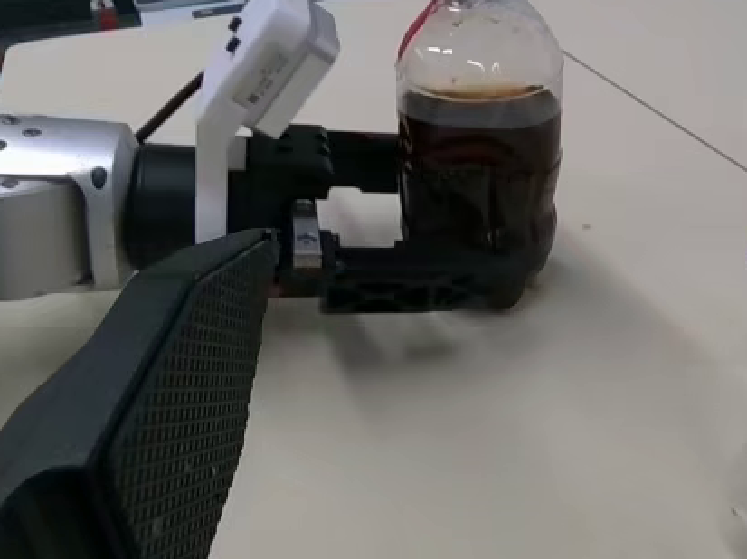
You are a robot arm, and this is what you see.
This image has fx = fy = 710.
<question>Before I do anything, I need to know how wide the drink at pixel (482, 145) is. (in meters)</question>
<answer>0.06 meters.</answer>
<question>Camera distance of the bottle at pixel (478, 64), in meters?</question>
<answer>0.25 meters.</answer>
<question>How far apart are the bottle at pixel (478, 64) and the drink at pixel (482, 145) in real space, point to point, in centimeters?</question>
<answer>3 centimeters.</answer>
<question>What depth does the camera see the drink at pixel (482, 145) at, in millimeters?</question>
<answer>257 millimeters.</answer>
